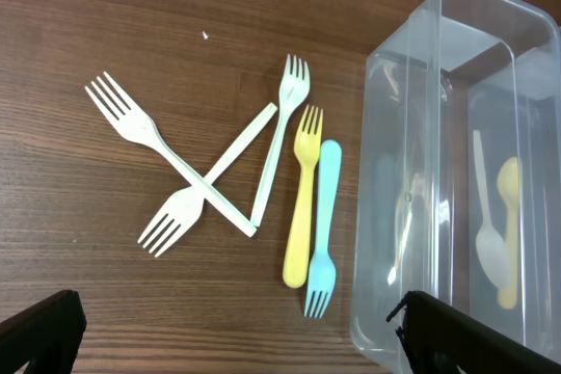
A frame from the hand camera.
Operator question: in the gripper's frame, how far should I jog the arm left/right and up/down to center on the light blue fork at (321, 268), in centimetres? 6.6 cm right; 11.5 cm down.
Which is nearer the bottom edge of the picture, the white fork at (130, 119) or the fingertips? The fingertips.
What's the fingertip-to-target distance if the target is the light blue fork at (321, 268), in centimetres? Approximately 20.5 cm.
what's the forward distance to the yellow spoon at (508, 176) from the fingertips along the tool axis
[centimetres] Approximately 24.3 cm.
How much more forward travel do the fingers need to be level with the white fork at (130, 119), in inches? Approximately 7.5 in.
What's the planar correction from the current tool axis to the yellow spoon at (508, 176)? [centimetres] 27.1 cm right; 6.8 cm down.
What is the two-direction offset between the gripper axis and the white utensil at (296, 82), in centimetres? 4.7 cm right; 2.4 cm up.
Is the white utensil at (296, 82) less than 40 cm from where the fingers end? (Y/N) Y.
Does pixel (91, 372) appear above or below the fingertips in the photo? Below.
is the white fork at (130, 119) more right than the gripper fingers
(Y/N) N.
